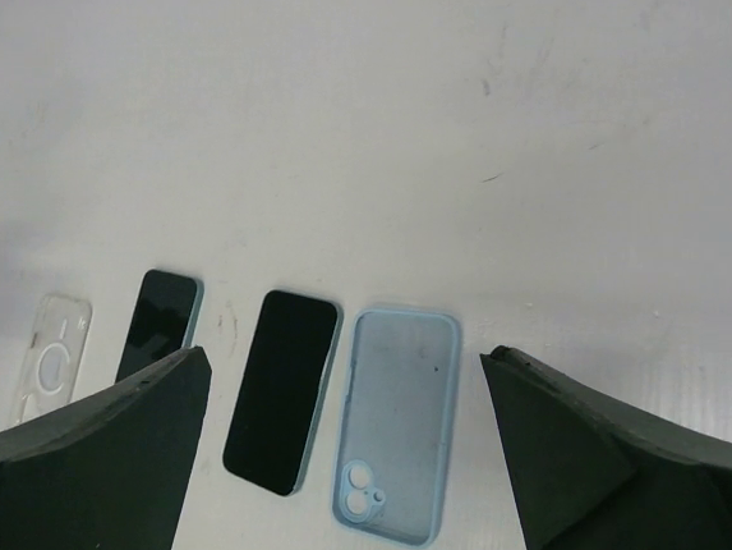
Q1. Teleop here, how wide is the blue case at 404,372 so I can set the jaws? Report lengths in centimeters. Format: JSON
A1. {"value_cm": 7.7}

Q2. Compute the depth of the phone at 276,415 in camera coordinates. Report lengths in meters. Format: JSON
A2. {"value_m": 0.372}

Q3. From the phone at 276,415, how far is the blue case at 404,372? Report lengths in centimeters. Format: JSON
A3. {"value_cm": 10.5}

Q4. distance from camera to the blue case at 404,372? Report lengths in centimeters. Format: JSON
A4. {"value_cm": 33.6}

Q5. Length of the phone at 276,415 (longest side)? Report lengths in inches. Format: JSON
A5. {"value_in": 5.7}

